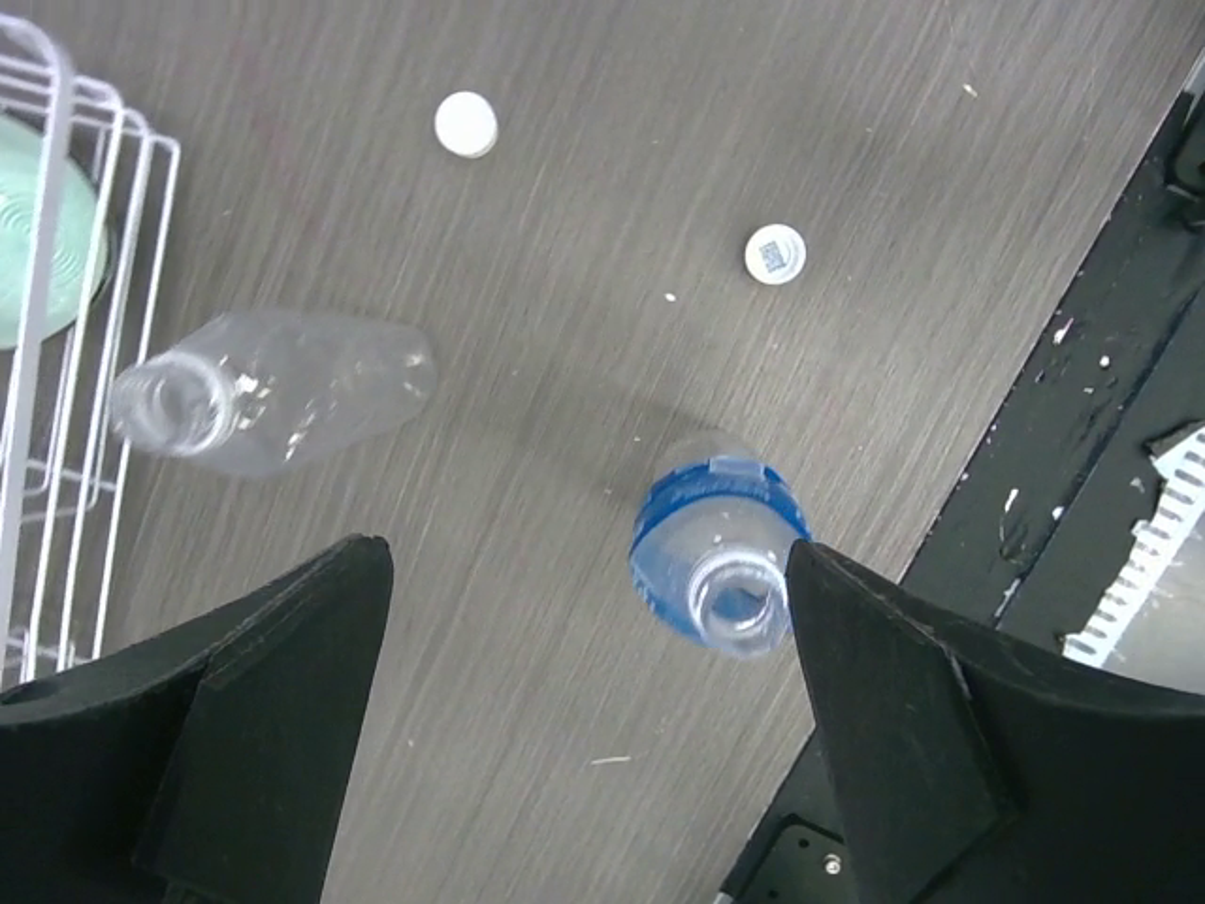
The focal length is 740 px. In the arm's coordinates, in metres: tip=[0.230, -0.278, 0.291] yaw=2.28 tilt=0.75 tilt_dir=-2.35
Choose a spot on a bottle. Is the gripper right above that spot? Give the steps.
Bottle: pixel (266, 390)
Where the gripper would land: (629, 425)
Offset right in the picture: about -0.120 m
Offset up in the picture: about 0.027 m
Picture right, in the arm's axes = (cos(yaw), sin(yaw)) = (cos(2.28), sin(2.28)) = (-0.651, 0.759)
Picture up, in the arm's axes = (-sin(yaw), cos(yaw)) = (-0.759, -0.651)
Move = offset right * picture right + offset up * picture up = -0.120 * (-0.651, 0.759) + 0.027 * (-0.759, -0.651) = (0.058, -0.109) m
Goal = tip + move = (0.230, -0.278) + (0.058, -0.109) = (0.288, -0.387) m
Length of the move = sqrt(0.058^2 + (-0.109)^2) = 0.123 m
Lined up (within 0.02 m)? 0.123 >= 0.02, so no
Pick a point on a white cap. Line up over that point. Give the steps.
White cap: pixel (776, 253)
Where the gripper would land: (629, 425)
Offset right in the picture: about 0.077 m
Offset up in the picture: about 0.092 m
Picture right, in the arm's axes = (cos(yaw), sin(yaw)) = (cos(2.28), sin(2.28)) = (-0.651, 0.759)
Picture up, in the arm's axes = (-sin(yaw), cos(yaw)) = (-0.759, -0.651)
Move = offset right * picture right + offset up * picture up = 0.077 * (-0.651, 0.759) + 0.092 * (-0.759, -0.651) = (-0.120, -0.001) m
Goal = tip + move = (0.230, -0.278) + (-0.120, -0.001) = (0.110, -0.279) m
Length of the move = sqrt((-0.120)^2 + (-0.001)^2) = 0.120 m
Lined up to begin with (within 0.02 m)? 0.120 >= 0.02, so no
